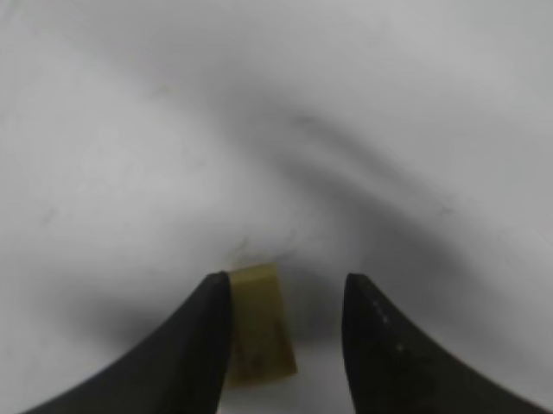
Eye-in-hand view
pixel (80, 180) to the yellow eraser seen at (258, 323) straight line (centimetres) ... 7
pixel (441, 251) to pixel (285, 184) straight line (centimetres) ... 6
pixel (255, 46) to pixel (417, 323) straight line (centimetres) ... 10
